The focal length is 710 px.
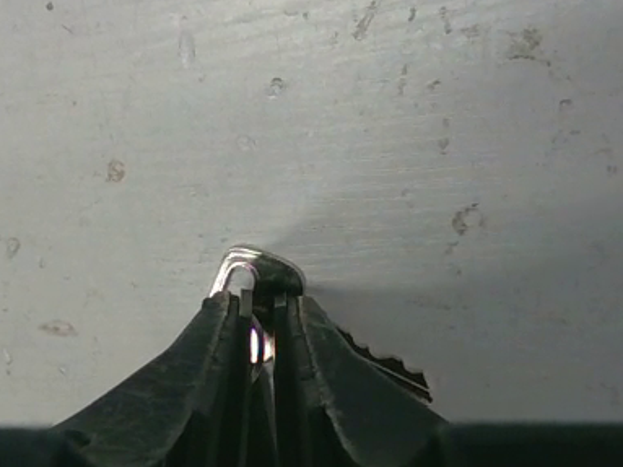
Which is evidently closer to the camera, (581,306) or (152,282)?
(581,306)

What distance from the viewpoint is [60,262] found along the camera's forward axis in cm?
16.9

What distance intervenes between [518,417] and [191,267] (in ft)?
0.250

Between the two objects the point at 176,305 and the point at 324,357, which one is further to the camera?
the point at 176,305

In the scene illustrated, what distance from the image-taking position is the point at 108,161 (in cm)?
15.8

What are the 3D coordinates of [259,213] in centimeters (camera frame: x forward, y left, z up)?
(15.1, 1.1, 0.4)

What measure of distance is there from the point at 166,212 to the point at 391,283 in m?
0.052

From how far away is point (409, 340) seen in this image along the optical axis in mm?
149

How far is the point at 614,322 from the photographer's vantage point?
136mm

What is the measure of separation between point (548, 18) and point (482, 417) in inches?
3.13

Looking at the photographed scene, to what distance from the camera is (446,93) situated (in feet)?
0.441

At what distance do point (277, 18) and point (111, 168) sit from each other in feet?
0.168

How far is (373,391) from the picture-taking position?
92 mm

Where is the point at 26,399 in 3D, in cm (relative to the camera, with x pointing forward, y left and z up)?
(18.2, 7.5, -4.4)

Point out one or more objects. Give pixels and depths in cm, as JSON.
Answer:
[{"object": "small silver key", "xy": [262, 269], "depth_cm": 15.3}]

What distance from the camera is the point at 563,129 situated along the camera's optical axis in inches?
5.13

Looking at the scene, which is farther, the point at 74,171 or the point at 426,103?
the point at 74,171

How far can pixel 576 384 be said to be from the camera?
14.1 centimetres
